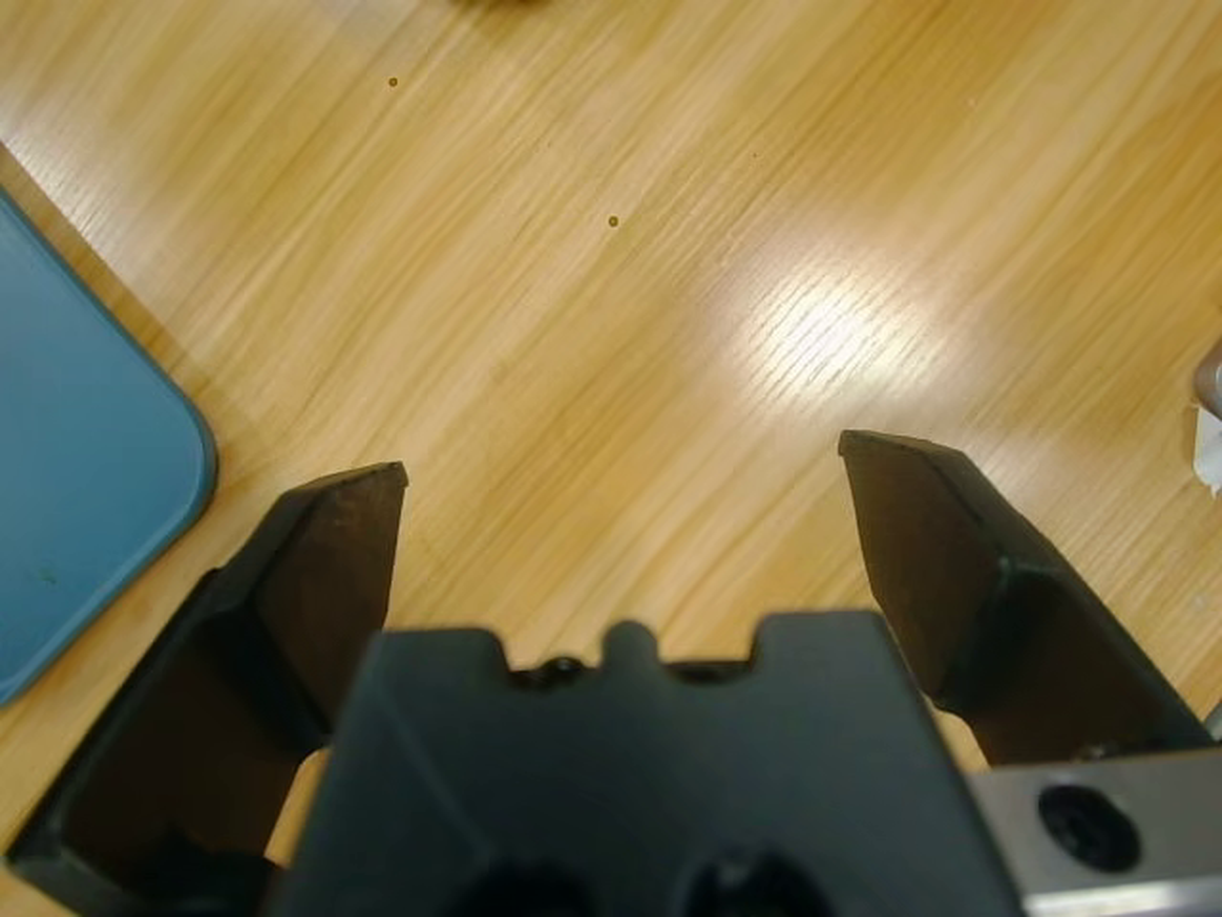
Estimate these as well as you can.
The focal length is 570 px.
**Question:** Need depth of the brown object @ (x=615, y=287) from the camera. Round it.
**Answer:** 22 cm.

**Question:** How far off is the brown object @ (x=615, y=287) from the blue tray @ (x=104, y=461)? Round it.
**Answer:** 21 cm.

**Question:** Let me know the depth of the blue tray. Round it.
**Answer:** 22 cm.

